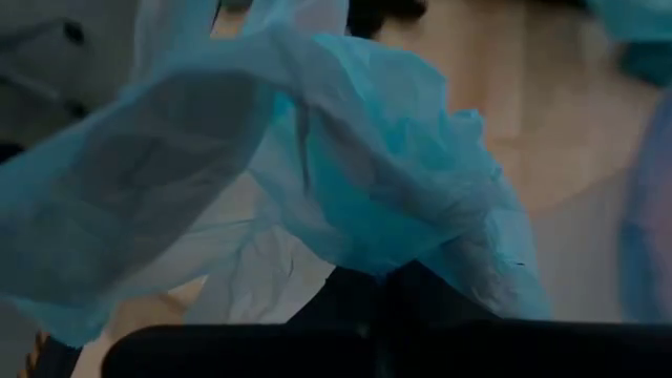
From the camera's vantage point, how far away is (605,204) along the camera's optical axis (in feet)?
1.275

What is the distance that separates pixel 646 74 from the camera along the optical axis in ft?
1.437

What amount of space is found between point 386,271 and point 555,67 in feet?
1.627

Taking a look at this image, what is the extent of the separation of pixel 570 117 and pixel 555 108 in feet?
0.066

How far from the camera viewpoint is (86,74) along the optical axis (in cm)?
139.5

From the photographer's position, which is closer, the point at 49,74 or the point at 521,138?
the point at 521,138

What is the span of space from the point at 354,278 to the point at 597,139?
0.473 meters

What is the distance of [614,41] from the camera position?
1.508 ft

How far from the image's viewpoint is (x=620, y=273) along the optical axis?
36.3 centimetres

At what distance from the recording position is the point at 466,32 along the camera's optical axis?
46.8 centimetres

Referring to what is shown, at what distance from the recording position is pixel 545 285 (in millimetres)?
360

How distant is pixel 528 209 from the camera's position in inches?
15.24

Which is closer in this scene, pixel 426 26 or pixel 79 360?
pixel 79 360

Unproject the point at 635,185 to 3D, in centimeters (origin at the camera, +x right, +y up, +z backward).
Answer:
(35.1, 0.5, -39.5)

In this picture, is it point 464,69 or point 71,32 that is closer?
point 464,69

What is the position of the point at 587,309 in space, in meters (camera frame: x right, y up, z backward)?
(0.262, -0.125, -0.352)

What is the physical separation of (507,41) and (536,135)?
0.475ft
